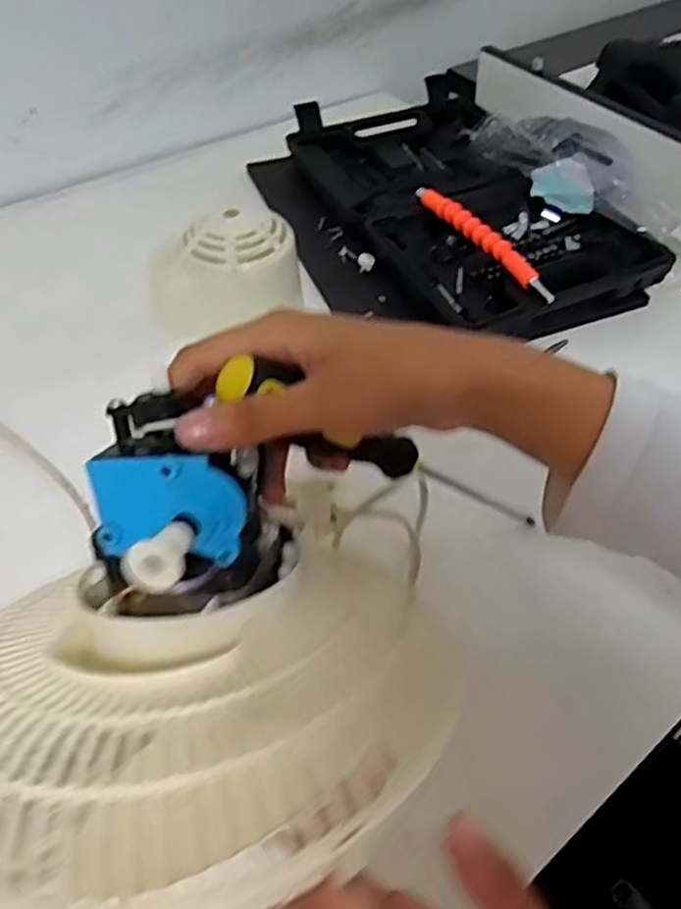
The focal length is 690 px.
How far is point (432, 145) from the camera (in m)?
0.590
